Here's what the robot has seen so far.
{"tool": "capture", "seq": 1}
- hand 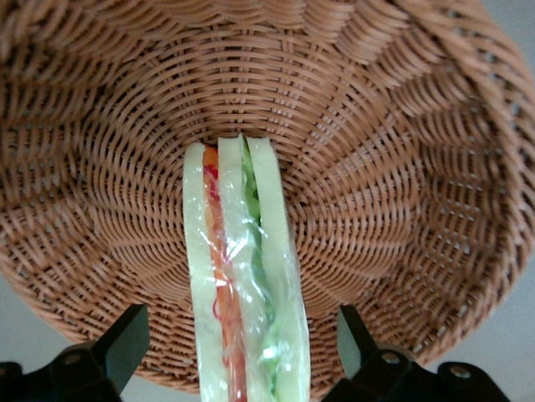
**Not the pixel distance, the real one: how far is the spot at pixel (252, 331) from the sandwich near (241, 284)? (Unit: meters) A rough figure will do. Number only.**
0.02

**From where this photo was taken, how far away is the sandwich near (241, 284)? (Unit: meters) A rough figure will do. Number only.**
0.15

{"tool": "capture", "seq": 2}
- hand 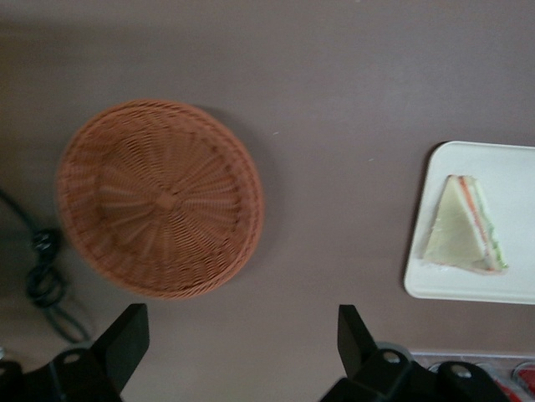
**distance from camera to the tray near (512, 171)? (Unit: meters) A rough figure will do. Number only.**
0.50

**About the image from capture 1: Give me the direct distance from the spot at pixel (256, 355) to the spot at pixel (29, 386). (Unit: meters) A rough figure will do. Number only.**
0.08

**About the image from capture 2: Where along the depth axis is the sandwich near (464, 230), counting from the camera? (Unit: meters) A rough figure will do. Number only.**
0.52

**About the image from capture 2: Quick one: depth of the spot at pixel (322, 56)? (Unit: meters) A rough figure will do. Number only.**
0.45

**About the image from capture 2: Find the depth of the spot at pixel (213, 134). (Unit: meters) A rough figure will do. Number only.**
0.43

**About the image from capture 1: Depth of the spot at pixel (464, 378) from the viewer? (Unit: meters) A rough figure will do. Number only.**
0.09

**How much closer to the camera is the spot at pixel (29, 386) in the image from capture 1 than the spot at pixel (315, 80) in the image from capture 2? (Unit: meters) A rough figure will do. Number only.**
0.36

